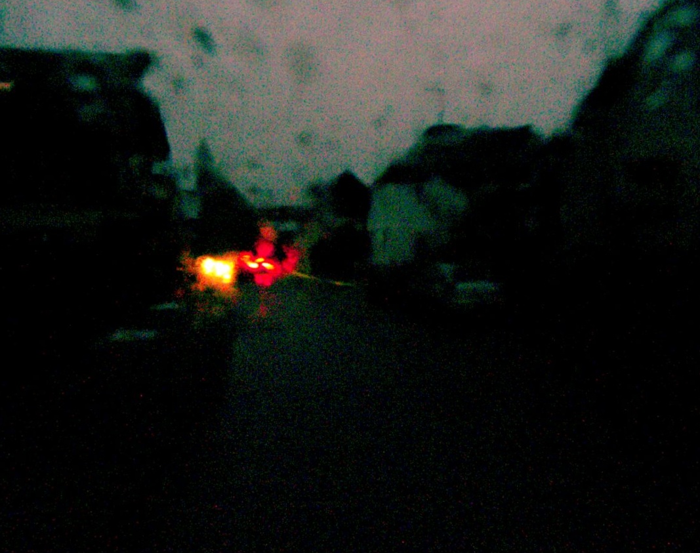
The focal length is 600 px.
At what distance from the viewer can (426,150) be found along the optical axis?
3358cm

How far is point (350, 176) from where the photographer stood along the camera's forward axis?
201 feet

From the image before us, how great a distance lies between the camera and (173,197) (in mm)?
48068

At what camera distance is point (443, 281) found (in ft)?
43.7

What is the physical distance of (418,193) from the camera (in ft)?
105

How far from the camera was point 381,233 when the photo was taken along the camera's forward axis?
110ft

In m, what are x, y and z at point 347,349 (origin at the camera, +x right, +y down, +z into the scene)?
(-0.01, 1.36, 11.14)

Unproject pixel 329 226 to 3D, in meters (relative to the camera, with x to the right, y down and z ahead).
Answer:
(-1.98, -5.13, 61.56)

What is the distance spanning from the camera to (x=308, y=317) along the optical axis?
58.0 feet

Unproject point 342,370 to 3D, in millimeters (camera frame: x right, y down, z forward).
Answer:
(-82, 1432, 9140)

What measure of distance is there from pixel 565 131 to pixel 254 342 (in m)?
9.06

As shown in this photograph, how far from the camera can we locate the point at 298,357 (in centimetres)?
1065

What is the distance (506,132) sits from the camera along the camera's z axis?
33470mm
